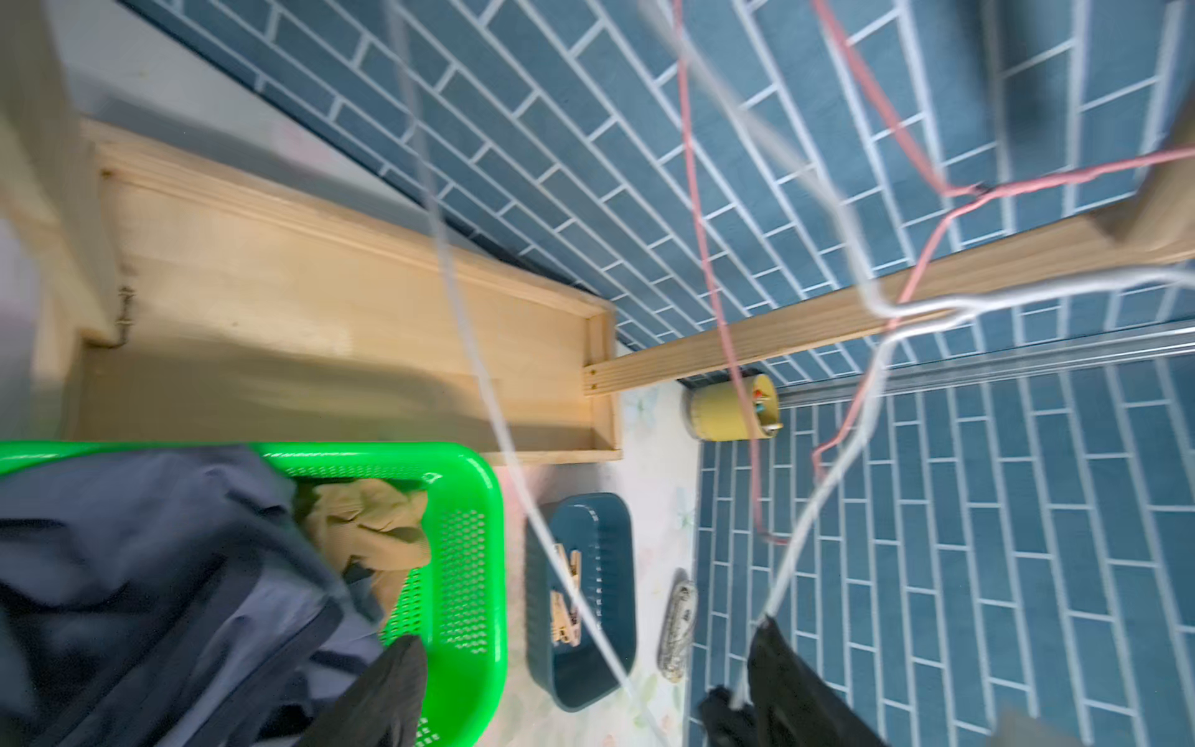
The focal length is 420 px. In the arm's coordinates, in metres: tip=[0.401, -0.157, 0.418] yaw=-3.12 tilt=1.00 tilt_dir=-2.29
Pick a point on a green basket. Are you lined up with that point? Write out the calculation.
Green basket: pixel (454, 595)
Going straight down, the gripper lands at: (287, 542)
Gap right in the picture ≈ 0.173 m
Gap up in the picture ≈ -0.070 m
Picture right, in the arm's axes = (cos(yaw), sin(yaw)) = (cos(-3.12), sin(-3.12)) = (-1.000, -0.022)
Picture up, in the arm's axes = (-sin(yaw), cos(yaw)) = (0.022, -1.000)
Move = gap right × picture right + gap up × picture up = 0.173 × (-1.000, -0.022) + (-0.070) × (0.022, -1.000) = (-0.175, 0.066) m
Target = tip + move = (0.401, -0.157) + (-0.175, 0.066) = (0.226, -0.091) m
Length of the move = √((-0.175)² + 0.066²) = 0.187 m
Lined up (within 0.02 m)? 0.187 ≥ 0.02, so no
